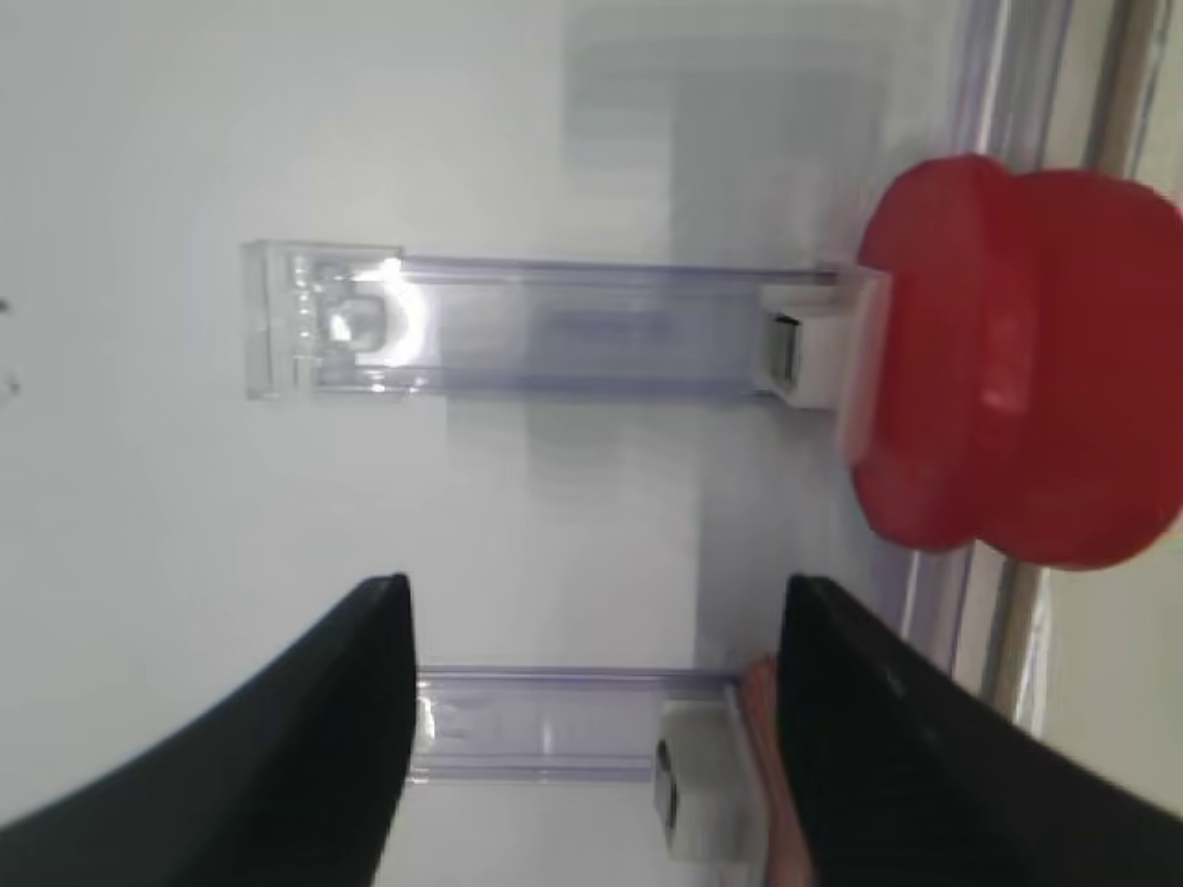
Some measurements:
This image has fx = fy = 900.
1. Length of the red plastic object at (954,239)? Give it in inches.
2.9
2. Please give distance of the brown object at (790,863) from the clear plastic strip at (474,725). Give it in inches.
4.1
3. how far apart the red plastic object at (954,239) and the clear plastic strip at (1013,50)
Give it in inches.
3.3
